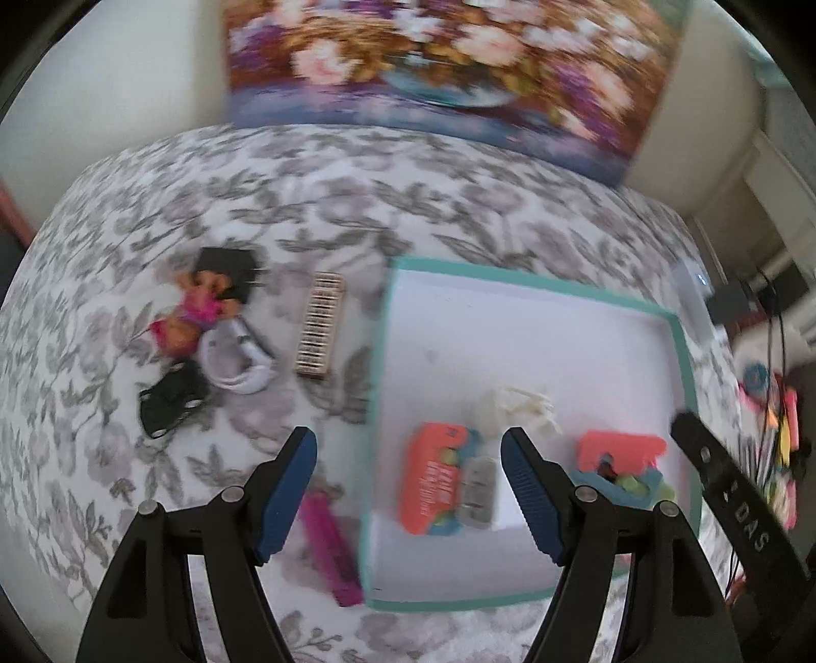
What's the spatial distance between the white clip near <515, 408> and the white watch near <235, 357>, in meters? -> 0.196
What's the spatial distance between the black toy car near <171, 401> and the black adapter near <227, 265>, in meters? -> 0.111
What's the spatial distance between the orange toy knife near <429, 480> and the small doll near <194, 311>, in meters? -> 0.186
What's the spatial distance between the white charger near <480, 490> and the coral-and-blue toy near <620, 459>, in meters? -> 0.108
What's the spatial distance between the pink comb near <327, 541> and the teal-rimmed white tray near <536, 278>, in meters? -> 0.239
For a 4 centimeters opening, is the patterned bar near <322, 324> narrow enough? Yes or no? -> Yes
